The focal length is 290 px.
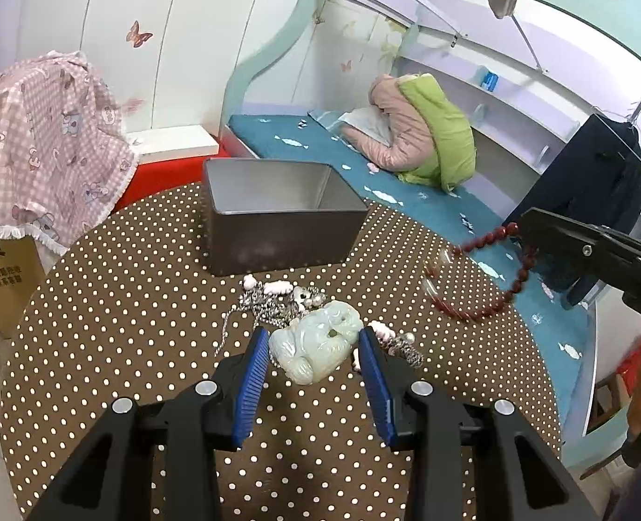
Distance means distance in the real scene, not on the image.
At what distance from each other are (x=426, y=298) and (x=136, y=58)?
56.00 inches

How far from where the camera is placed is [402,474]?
0.15 meters

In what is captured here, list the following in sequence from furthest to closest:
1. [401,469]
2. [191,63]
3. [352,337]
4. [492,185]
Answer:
1. [492,185]
2. [191,63]
3. [401,469]
4. [352,337]

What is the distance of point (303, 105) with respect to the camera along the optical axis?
5.108 feet

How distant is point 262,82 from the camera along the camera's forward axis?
129.8cm

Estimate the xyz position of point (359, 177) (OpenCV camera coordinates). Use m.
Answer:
(0.169, -0.356, 1.186)

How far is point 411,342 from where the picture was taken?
24.2 centimetres

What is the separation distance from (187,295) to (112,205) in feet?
3.25

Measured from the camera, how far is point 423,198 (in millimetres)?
1246

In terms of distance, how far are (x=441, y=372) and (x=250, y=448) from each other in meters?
0.18

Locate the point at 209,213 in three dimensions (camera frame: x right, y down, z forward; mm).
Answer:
(-88, -37, 213)

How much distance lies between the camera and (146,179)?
975mm

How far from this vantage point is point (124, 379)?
0.15 m

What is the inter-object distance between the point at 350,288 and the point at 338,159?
1107mm

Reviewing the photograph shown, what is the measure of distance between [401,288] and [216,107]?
4.665ft

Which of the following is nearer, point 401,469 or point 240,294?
point 401,469

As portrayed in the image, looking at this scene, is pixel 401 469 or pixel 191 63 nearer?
pixel 401 469

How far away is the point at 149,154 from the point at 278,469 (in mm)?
1194

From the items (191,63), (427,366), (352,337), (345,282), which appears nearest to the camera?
(352,337)

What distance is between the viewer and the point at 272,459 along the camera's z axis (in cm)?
14.5

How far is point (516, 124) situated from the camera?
1.19m

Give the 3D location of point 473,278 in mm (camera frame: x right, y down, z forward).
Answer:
(214, 25, 360)

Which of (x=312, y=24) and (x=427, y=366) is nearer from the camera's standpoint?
(x=427, y=366)
